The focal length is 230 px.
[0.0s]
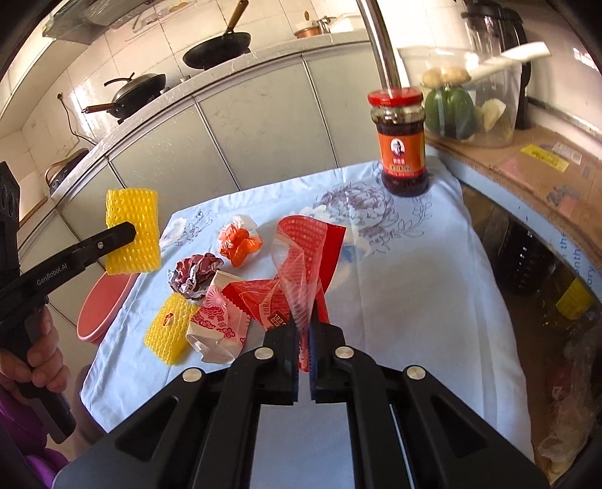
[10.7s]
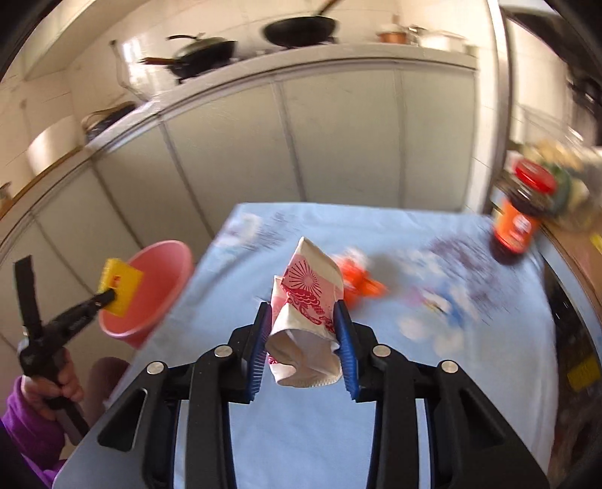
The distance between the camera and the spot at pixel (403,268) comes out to 272 mm.
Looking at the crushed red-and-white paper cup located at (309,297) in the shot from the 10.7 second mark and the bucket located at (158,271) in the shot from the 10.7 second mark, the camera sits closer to the crushed red-and-white paper cup.
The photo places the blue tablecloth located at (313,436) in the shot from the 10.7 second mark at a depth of 156 mm.
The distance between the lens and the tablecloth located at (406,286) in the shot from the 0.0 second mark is 197 mm.
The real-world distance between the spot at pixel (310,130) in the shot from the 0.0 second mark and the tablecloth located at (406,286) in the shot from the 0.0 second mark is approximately 758 mm.
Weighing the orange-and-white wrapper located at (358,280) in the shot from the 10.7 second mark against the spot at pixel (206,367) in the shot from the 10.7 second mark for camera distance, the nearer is the spot at pixel (206,367) in the shot from the 10.7 second mark.
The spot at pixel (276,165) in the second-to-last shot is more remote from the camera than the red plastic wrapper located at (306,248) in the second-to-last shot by 693 mm.
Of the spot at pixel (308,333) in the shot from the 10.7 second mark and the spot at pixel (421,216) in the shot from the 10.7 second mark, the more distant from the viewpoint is the spot at pixel (421,216) in the shot from the 10.7 second mark.
